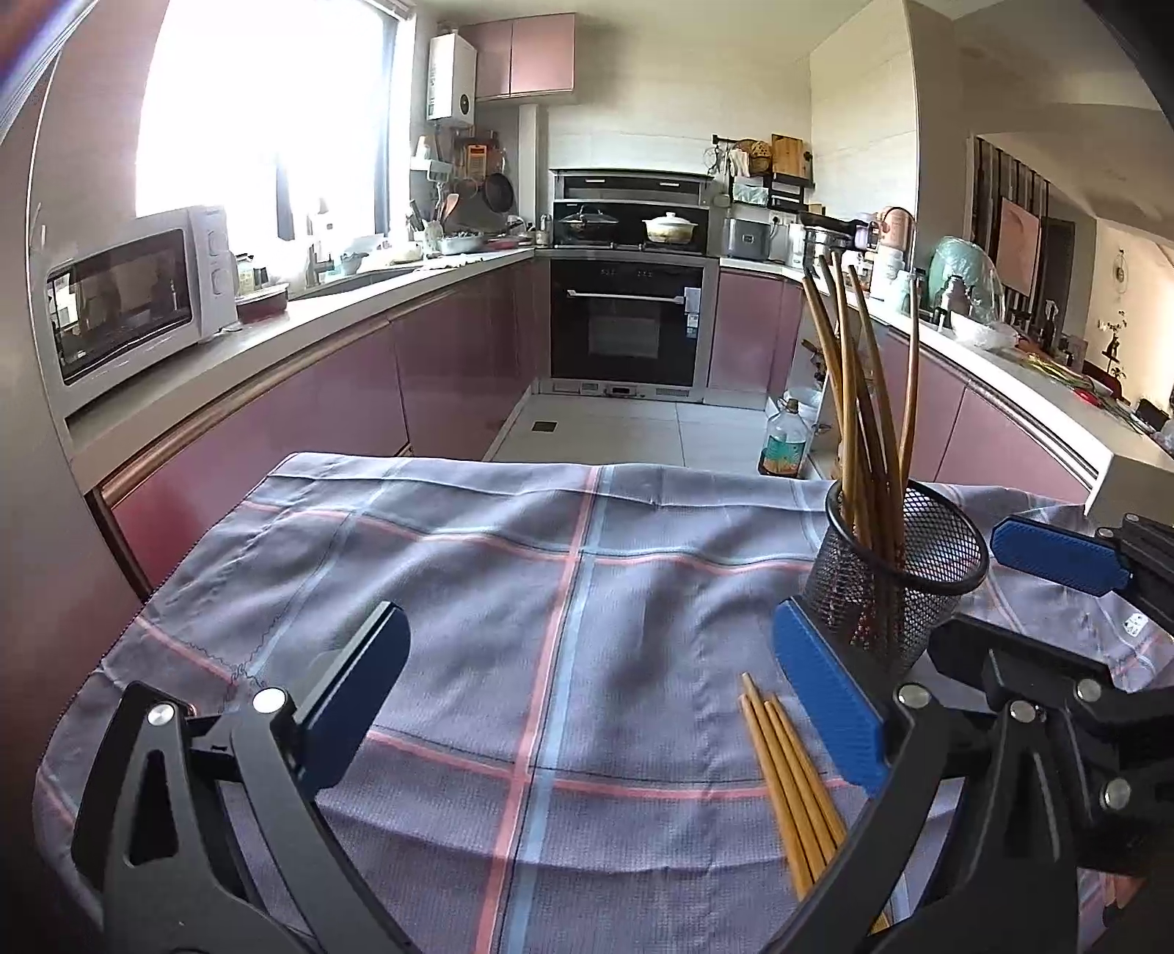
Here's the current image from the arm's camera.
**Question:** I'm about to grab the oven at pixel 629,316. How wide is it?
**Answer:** approximately 32.4 in

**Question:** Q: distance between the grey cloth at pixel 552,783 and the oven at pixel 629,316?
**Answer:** approximately 87.7 in

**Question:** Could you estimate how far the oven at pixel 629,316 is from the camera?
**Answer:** approximately 85.6 in

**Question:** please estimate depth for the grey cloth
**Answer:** approximately 6.3 in

